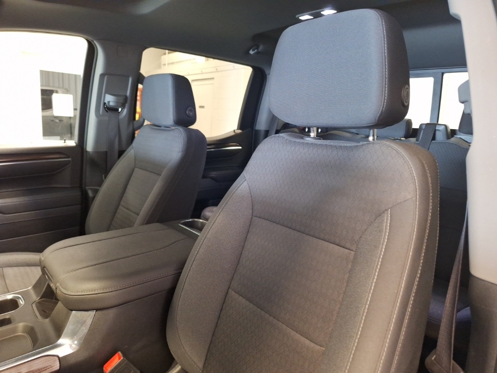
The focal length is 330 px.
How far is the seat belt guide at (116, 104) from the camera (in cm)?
143.0
